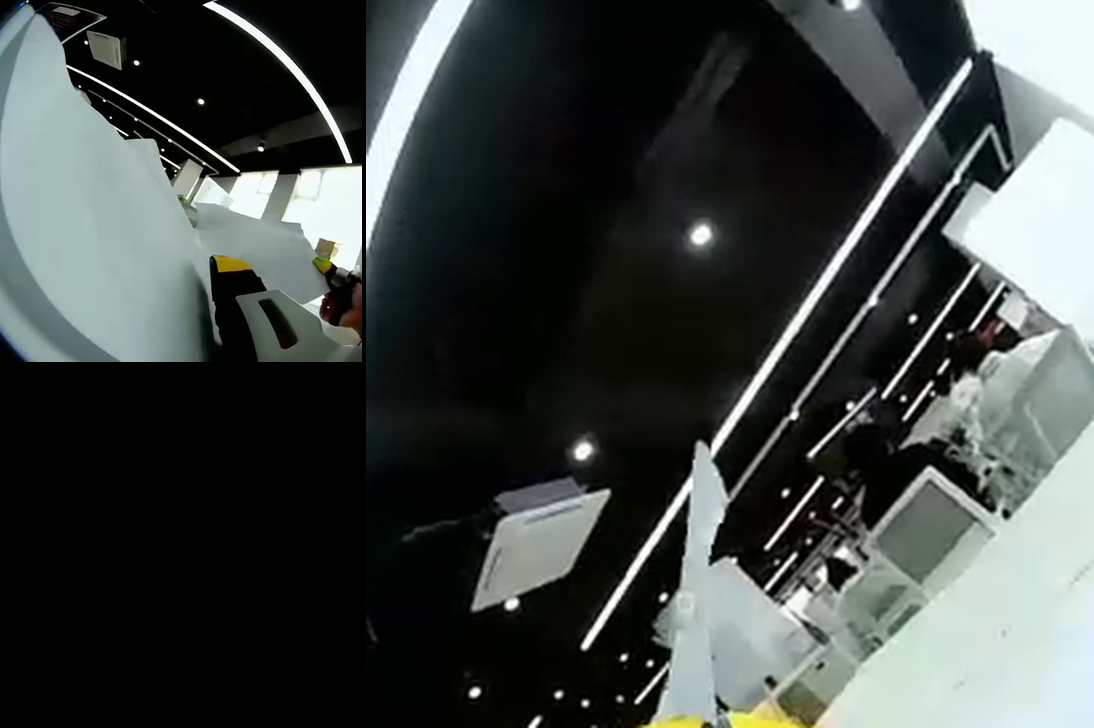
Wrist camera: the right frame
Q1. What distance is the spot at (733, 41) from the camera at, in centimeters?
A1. About 254.0 cm.

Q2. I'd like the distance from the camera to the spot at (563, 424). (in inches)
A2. About 135.5 in.

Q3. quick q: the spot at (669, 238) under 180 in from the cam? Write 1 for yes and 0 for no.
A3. 1

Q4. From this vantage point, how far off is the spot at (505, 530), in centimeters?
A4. About 300.4 cm.

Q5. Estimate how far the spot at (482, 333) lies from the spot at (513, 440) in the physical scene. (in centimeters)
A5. About 84.0 cm.

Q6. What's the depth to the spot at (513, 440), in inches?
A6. About 125.2 in.

